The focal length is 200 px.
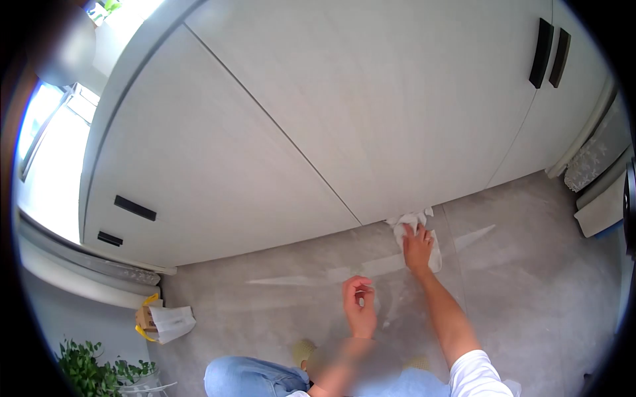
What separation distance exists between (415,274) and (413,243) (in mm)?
99

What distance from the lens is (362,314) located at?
34.5cm

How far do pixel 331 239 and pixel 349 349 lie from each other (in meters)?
0.41

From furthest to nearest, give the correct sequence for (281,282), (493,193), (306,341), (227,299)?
1. (227,299)
2. (281,282)
3. (306,341)
4. (493,193)

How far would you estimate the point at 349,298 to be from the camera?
369mm

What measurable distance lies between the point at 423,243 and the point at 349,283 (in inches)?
11.41

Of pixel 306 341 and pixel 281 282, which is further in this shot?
pixel 281 282

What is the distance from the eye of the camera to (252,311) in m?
0.72

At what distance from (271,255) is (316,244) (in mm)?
192

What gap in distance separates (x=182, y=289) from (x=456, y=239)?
1.40 metres

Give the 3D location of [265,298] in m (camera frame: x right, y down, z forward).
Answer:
(-0.250, 0.349, 0.716)

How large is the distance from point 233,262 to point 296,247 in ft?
1.07

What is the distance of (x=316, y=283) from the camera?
0.66 meters

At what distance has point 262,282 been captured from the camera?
73.9 cm

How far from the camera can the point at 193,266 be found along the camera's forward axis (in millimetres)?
924

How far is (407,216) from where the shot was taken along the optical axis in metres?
0.59

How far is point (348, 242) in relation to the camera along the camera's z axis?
2.217 ft

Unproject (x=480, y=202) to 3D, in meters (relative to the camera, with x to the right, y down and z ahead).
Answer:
(0.492, -0.020, 0.531)

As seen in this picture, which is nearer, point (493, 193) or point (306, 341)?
point (493, 193)

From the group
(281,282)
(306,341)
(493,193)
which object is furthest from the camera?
(281,282)

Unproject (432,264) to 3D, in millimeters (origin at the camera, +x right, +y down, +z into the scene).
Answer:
(306, 163, 533)

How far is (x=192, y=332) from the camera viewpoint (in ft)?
2.66

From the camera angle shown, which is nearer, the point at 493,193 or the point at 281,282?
the point at 493,193
